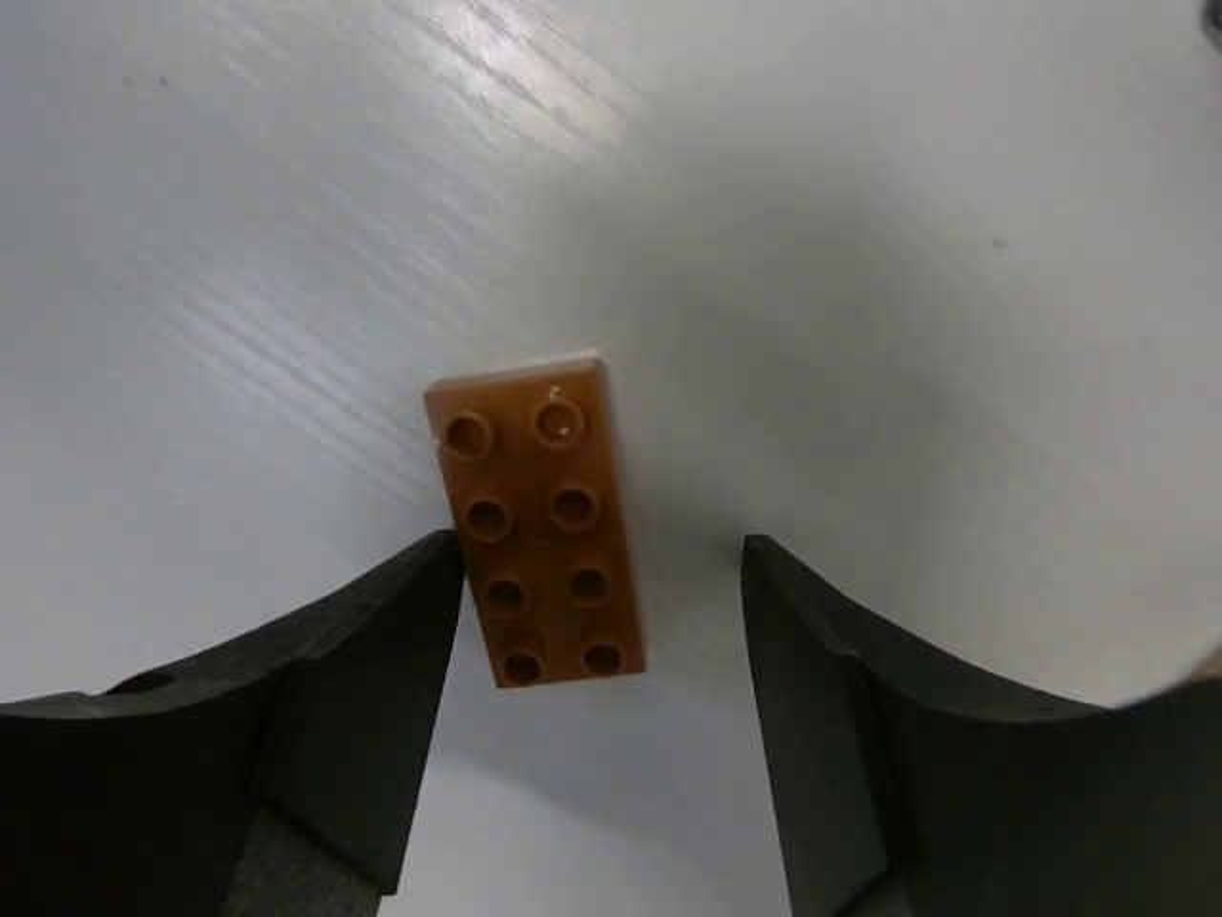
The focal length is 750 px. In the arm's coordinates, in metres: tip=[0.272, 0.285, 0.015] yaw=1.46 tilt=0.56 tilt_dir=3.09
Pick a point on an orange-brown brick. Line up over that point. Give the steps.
Orange-brown brick: pixel (537, 520)
Where the gripper would land: (598, 549)
Offset right in the picture ≈ -0.010 m
Offset up in the picture ≈ 0.010 m
Picture right, in the arm's axes = (cos(yaw), sin(yaw)) = (cos(1.46), sin(1.46)) = (0.111, 0.994)
Picture up, in the arm's axes = (-sin(yaw), cos(yaw)) = (-0.994, 0.111)
Move = offset right × picture right + offset up × picture up = -0.010 × (0.111, 0.994) + 0.010 × (-0.994, 0.111) = (-0.011, -0.009) m
New position = tip + move = (0.272, 0.285) + (-0.011, -0.009) = (0.261, 0.276) m
Distance to move = √((-0.011)² + (-0.009)²) = 0.014 m
Lined up before moving (within 0.02 m)? 0.014 < 0.02, so yes
